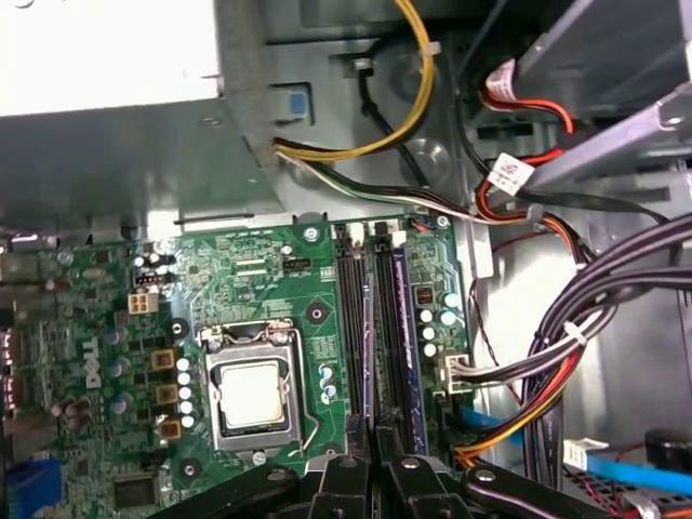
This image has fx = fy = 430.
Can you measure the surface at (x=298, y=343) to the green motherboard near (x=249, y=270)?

4.7 centimeters

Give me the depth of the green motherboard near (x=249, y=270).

23.3 centimeters

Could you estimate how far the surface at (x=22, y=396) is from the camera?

22.1 centimeters

